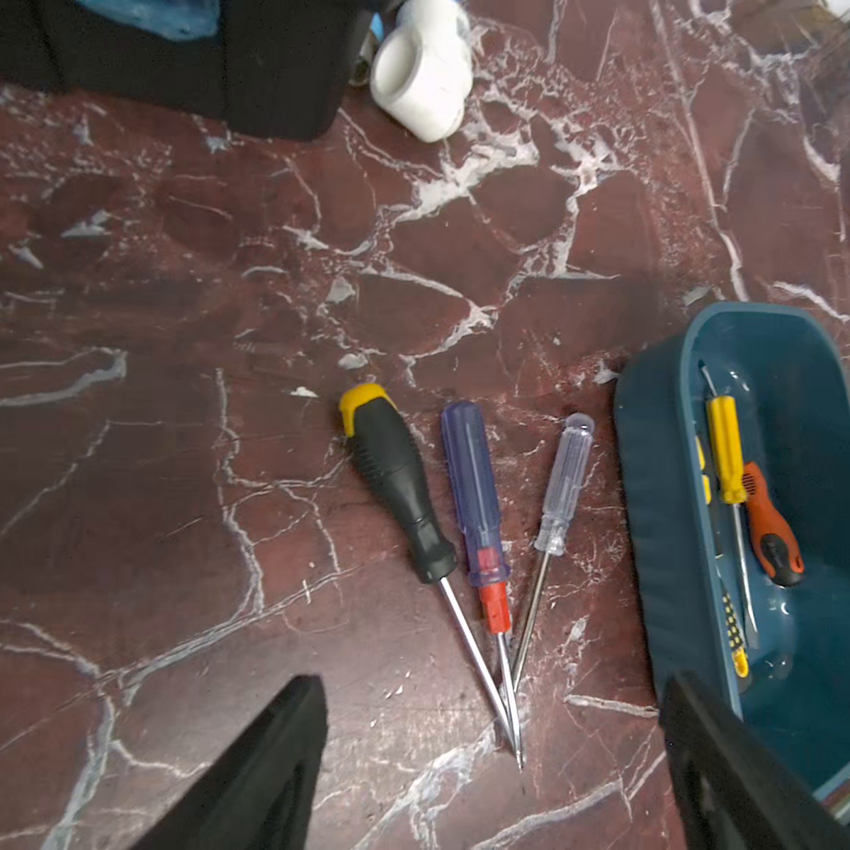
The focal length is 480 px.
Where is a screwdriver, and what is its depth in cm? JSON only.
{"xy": [462, 420], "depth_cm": 22.9}
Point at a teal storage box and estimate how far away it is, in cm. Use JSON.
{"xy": [817, 703], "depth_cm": 30.4}
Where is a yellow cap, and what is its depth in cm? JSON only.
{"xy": [363, 394], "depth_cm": 19.9}
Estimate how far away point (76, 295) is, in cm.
17.5
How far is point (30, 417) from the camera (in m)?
0.16
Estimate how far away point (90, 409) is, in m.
0.17
